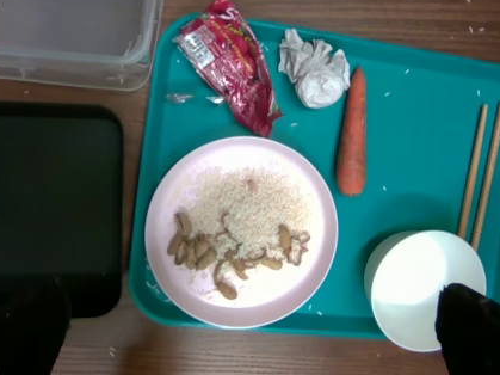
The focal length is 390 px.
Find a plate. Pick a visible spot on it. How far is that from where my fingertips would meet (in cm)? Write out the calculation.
Where the fingertips would meet: at (250, 298), depth ≈ 9.5 cm
Plate: at (275, 291), depth ≈ 39.1 cm
Forward = object depth − fingertip depth = 39.1 − 9.5 = 29.6 cm
Right of the fingertips ≈ 2.2 cm
Down from the fingertips ≈ 9.8 cm
Total distance = √(forward² + right² + down²) = √(29.6² + 2.2² + 9.8²) = 31.3 cm
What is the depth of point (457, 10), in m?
0.42
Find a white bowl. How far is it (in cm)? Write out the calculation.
Location: (421, 260)
Edge pixels: (381, 329), (458, 237)
Span in pixels = √((458 − 381)² + (329 − 237)²) = 120 px
Real span ≈ 11.6 cm
Distance = focal length × real span ÷ span in pixels = 390 × 11.6 ÷ 120 = 37.7 cm
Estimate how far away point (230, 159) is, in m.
0.38
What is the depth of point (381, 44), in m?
0.39
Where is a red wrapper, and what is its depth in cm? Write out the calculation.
Location: (217, 41)
Edge pixels: (199, 16), (275, 119)
Span in pixels = √((275 − 199)² + (119 − 16)²) = 128 px
Real span ≈ 11.9 cm
Distance = focal length × real span ÷ span in pixels = 390 × 11.9 ÷ 128 = 36.3 cm
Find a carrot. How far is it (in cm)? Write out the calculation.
Location: (352, 152)
Edge pixels: (351, 80), (351, 195)
Span in pixels = 195 − 80 = 115 px
Real span ≈ 11.6 cm
Distance = focal length × real span ÷ span in pixels = 390 × 11.6 ÷ 115 = 39.3 cm
